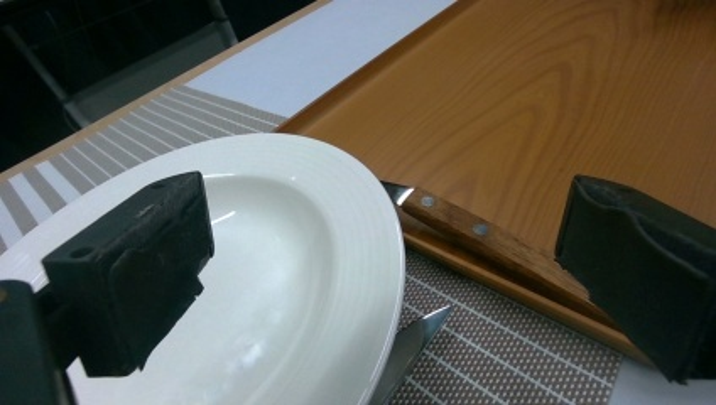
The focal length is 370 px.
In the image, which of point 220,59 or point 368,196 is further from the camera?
point 220,59

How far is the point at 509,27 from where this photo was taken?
0.33 metres

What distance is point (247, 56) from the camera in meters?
0.45

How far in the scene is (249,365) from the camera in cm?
14.6

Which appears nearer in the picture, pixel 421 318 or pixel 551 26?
pixel 421 318

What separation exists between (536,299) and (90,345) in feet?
0.44

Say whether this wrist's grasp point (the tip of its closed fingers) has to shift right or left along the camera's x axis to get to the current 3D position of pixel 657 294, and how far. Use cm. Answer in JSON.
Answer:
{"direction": "right", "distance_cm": 4.2}

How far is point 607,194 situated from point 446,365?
0.09m

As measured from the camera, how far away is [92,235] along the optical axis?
63 millimetres

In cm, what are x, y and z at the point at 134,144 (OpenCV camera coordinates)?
(-20.5, -5.4, 33.4)

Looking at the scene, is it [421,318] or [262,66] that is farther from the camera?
[262,66]

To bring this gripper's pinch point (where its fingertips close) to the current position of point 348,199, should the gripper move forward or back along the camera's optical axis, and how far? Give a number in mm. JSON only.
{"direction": "forward", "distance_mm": 56}

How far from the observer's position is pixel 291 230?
0.617 feet

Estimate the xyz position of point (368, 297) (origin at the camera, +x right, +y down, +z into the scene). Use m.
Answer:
(0.004, 0.034, 0.130)

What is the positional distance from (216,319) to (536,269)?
13.7 centimetres

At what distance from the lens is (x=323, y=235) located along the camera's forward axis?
0.17 meters

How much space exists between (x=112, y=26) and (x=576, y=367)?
206.6cm

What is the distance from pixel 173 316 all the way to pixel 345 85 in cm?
25.7

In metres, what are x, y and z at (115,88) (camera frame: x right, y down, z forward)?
(-1.037, -0.489, 1.554)

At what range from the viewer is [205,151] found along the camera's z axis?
223 millimetres

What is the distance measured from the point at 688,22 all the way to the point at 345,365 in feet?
1.14

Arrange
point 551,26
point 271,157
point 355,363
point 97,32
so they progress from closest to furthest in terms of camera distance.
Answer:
point 355,363 < point 271,157 < point 551,26 < point 97,32

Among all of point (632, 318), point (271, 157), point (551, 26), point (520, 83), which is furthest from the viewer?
point (551, 26)

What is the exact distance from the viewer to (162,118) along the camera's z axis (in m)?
0.36

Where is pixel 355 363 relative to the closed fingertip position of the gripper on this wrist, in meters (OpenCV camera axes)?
(-0.011, 0.049, 0.003)

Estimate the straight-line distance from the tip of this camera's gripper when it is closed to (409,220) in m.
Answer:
0.07

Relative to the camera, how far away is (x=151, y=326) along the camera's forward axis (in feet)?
0.22
